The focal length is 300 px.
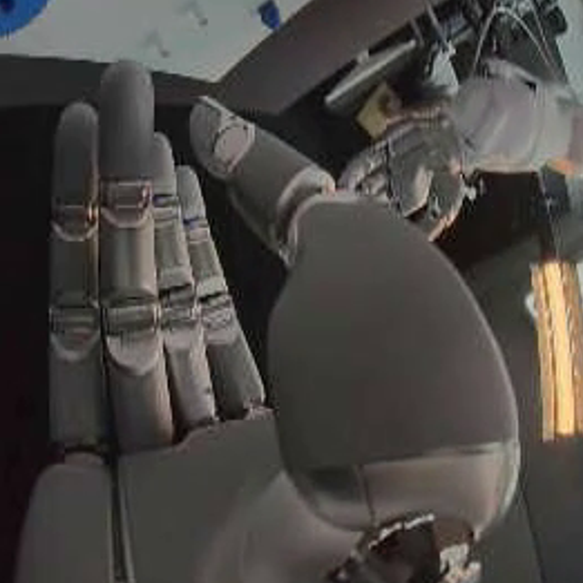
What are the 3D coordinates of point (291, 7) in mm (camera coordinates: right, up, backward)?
(4, 260, -282)

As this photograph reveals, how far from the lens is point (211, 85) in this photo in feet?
1.177

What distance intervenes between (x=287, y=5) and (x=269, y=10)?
0.129 feet

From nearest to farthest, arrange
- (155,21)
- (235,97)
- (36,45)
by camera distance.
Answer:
(36,45), (155,21), (235,97)

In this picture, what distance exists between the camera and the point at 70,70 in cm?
17.0

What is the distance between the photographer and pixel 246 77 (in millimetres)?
397

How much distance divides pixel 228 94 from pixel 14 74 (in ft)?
1.101

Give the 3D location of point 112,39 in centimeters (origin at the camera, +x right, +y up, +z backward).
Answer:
(-13.9, 15.4, -17.2)

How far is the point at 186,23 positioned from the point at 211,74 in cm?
11.9

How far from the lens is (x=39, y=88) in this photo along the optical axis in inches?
6.35

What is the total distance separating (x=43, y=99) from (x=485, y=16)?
93.1 cm

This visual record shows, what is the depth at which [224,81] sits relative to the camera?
370 mm

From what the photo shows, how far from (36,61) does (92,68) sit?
2.22 inches

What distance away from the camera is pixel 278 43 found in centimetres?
35.3

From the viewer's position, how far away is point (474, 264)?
2.585m

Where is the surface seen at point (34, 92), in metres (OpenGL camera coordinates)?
(-0.206, 0.122, -0.162)

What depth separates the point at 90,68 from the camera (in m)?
0.184

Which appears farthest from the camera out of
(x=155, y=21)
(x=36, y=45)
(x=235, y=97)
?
(x=235, y=97)

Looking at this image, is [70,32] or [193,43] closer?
[70,32]

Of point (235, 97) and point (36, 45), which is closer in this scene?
point (36, 45)

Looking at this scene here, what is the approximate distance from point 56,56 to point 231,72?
0.827ft

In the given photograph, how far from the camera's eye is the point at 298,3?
0.279 metres
